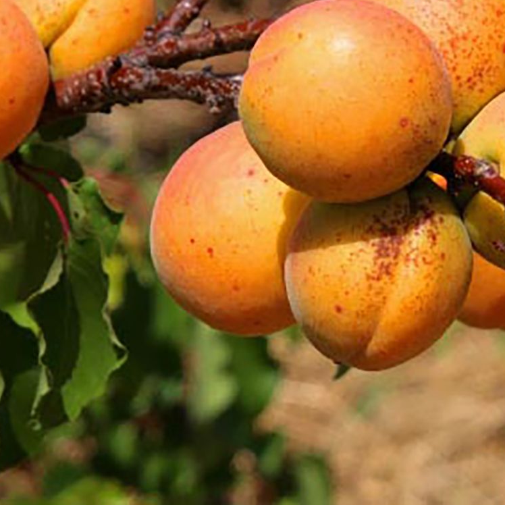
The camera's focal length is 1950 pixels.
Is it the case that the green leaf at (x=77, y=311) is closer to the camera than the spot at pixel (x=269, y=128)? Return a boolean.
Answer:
false
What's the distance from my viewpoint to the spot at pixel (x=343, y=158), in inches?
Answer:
15.7
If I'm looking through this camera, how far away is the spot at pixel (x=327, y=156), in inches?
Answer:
15.7
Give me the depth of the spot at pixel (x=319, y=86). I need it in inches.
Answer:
15.8
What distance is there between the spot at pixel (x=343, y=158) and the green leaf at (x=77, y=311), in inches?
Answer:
5.1
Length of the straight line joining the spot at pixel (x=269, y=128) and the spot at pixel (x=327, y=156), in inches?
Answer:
0.6
